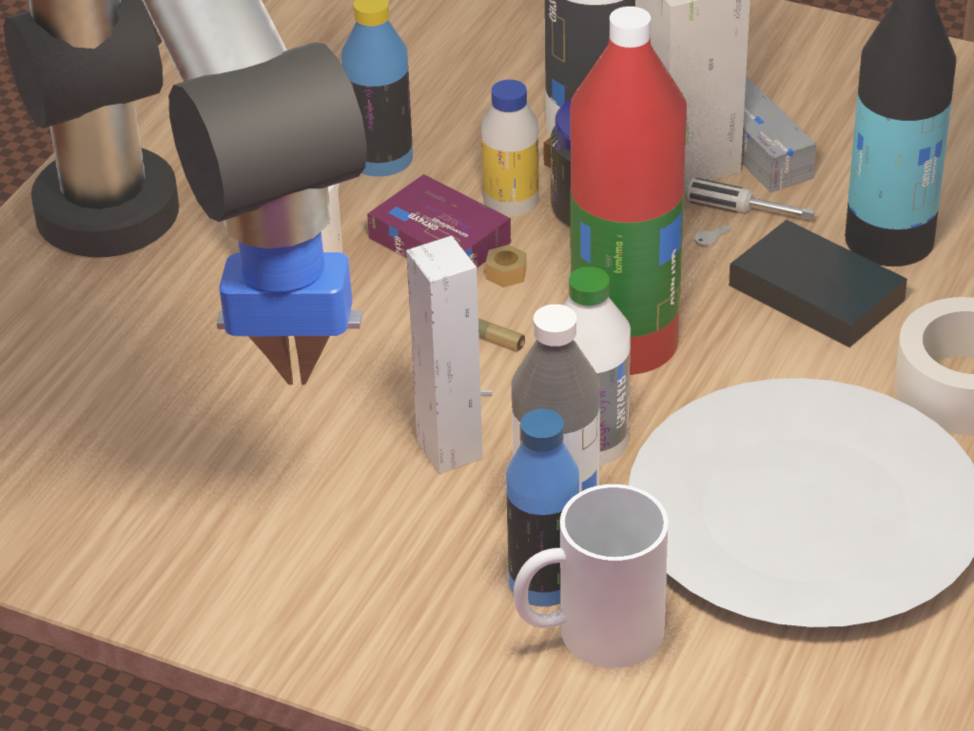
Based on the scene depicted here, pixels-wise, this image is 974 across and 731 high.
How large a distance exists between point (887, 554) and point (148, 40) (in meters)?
0.73

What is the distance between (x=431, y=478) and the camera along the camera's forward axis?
6.307 ft

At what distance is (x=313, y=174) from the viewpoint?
1.66m

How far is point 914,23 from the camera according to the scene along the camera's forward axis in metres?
1.97

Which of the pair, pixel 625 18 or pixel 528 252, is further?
pixel 528 252

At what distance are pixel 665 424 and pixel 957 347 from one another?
0.26 metres

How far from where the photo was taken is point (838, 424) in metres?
1.95

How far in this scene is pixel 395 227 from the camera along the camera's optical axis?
2114 mm

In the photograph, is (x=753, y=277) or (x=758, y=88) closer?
(x=753, y=277)

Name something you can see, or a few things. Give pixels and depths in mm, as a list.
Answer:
- bottle [380,88]: 2154 mm
- battery [500,335]: 2029 mm

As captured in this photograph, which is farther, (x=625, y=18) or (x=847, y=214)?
(x=847, y=214)

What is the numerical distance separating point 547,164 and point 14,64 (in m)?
0.47

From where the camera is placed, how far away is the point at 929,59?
1.98 meters

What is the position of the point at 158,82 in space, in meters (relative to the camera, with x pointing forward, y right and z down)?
(2.069, -0.272, -0.234)

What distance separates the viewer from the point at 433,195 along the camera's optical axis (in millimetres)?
2146

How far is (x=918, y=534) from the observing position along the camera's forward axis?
1855 millimetres

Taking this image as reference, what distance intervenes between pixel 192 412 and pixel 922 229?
62.4 cm

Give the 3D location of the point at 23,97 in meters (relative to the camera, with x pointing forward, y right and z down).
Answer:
(2.091, -0.388, -0.224)
